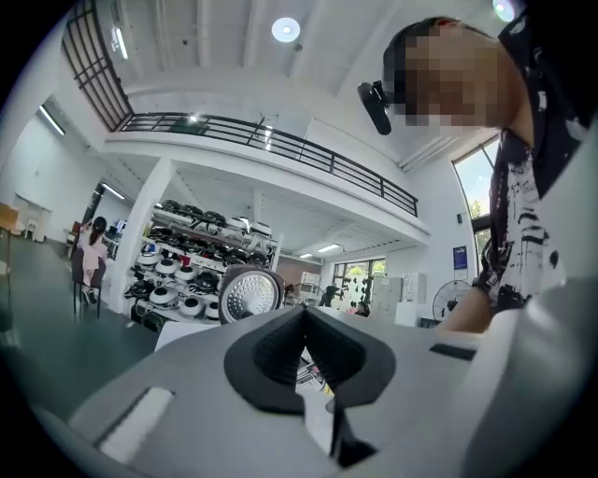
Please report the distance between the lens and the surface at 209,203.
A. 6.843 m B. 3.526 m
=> B
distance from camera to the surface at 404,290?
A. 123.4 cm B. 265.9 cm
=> B
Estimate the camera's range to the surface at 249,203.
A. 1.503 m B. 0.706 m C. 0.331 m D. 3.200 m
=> D
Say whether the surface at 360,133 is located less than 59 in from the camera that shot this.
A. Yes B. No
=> B
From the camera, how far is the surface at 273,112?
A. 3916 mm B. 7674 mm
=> A
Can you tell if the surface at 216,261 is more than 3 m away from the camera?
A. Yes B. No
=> B
